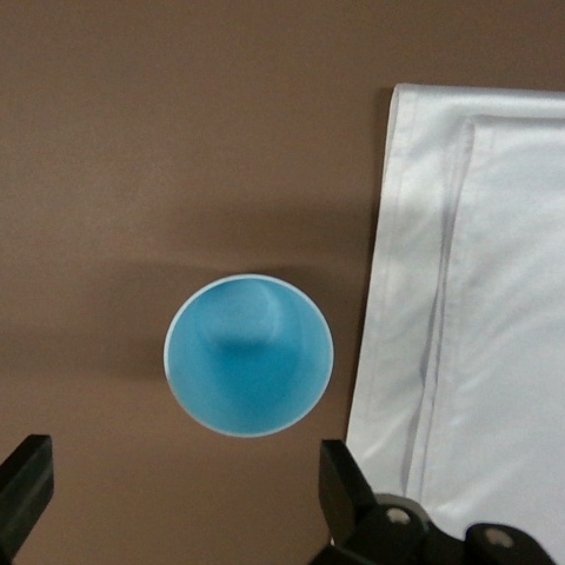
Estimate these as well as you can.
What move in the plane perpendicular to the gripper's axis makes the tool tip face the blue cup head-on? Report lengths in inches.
Right by 1.3 inches / up by 0.4 inches.
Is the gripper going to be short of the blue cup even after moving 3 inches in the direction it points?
Yes.
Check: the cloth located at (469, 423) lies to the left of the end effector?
No.
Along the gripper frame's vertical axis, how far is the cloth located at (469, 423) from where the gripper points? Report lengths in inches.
Down by 1.5 inches.
